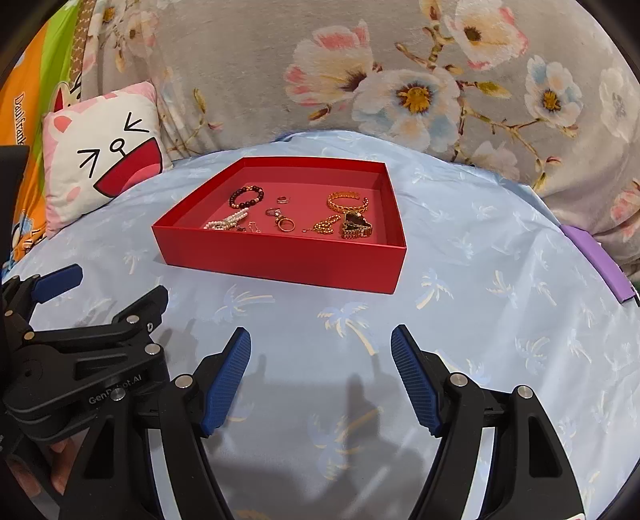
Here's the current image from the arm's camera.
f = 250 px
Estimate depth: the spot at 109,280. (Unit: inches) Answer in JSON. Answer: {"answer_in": 8.2}
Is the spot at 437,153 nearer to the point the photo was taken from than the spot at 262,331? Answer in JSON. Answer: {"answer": false}
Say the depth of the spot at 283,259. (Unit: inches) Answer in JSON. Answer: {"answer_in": 8.1}
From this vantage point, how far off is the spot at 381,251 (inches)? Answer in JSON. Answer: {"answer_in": 7.3}
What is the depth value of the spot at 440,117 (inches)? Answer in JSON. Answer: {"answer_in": 15.1}
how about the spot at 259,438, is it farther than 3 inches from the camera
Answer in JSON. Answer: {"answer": true}
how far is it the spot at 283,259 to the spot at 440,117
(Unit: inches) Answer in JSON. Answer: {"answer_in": 17.1}
